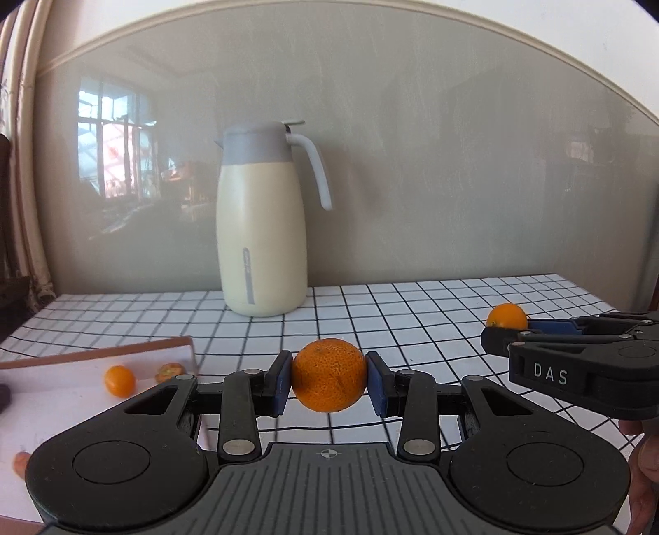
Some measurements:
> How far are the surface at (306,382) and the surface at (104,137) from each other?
approx. 62.5 centimeters
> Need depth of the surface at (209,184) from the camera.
approx. 49.7 centimeters
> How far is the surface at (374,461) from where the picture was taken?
approx. 5.6 centimeters
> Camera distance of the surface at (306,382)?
approx. 13.0 centimeters
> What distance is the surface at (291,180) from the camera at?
approx. 40.3 centimeters
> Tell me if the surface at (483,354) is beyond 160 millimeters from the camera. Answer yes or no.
yes
